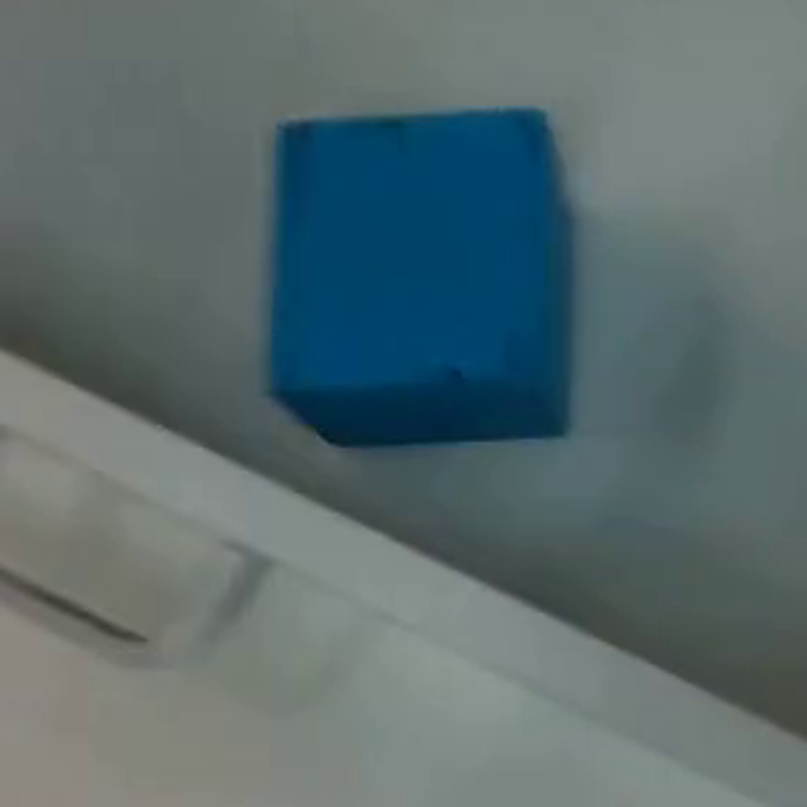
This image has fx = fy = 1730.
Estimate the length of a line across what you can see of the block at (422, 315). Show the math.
Real size ~ 6.8 cm
Opposite edges: (422, 115), (422, 443)
Size in the image = 443 - 115 = 328 px
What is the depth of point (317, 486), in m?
0.372
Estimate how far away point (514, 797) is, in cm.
35.6
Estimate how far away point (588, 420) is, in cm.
37.5
